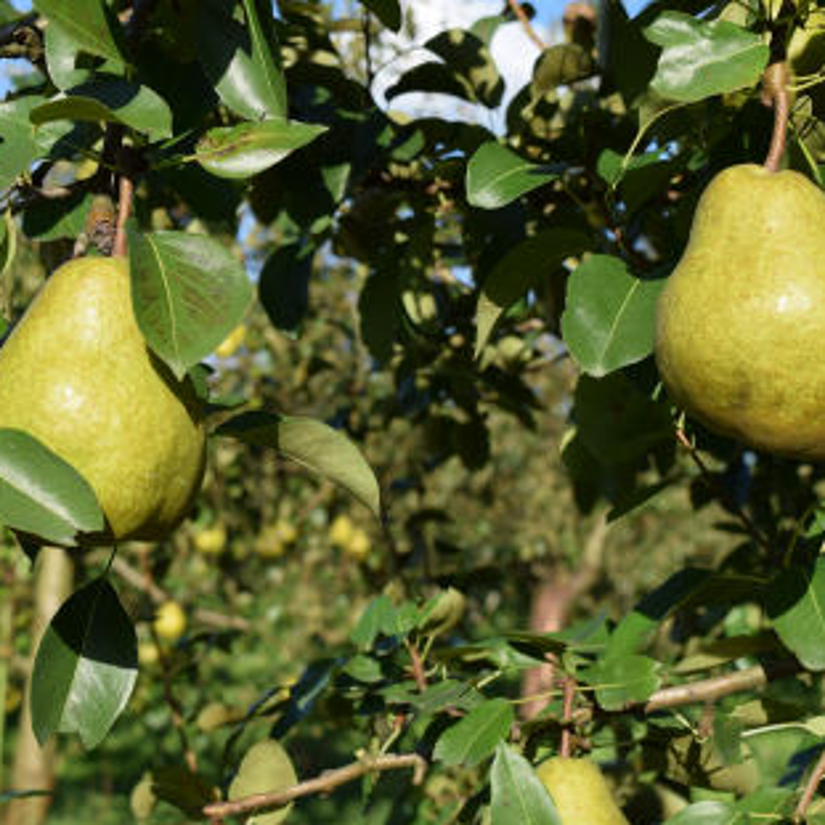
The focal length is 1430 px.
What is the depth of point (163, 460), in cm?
42.6
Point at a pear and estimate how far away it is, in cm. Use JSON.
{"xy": [778, 319], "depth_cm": 42.3}
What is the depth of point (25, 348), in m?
0.43
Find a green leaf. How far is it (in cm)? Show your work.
Pixel: (83, 667)
Endpoints: (67, 730), (104, 576)
Apparent span = √((104 - 67)² + (730 - 576)²) = 158 px
True span ≈ 5.2 cm
Depth = focal length · true span / apparent span = 1430 · 5.2 / 158 = 47.1 cm
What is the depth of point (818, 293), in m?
0.43
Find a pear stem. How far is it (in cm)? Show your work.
Pixel: (781, 110)
Endpoints: (775, 171), (778, 62)
Apparent span = √((778 - 775)² + (171 - 62)²) = 109 px
True span ≈ 3.5 cm
Depth = focal length · true span / apparent span = 1430 · 3.5 / 109 = 45.9 cm
